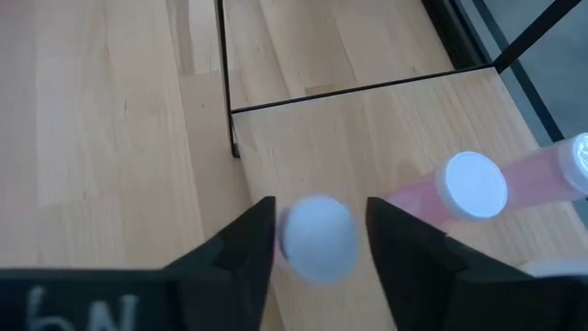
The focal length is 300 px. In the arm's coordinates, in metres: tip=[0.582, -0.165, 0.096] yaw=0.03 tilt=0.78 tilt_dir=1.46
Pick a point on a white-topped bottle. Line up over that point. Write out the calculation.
White-topped bottle: pixel (317, 237)
Going straight down, the gripper lands at: (321, 212)
Error right in the picture ≈ -0.003 m
Error up in the picture ≈ -0.010 m
Picture right, in the arm's axes = (cos(yaw), sin(yaw)) = (cos(0.03), sin(0.03)) = (1.000, 0.030)
Picture up, in the arm's axes = (-sin(yaw), cos(yaw)) = (-0.030, 1.000)
Move = error right × picture right + error up × picture up = -0.003 × (1.000, 0.030) + (-0.010) × (-0.030, 1.000) = (-0.003, -0.010) m
Target = tip + move = (0.582, -0.165) + (-0.003, -0.010) = (0.579, -0.175) m
Distance to move = √((-0.003)² + (-0.010)²) = 0.010 m
Lined up before the move (within 0.02 m)? 0.010 < 0.02, so yes
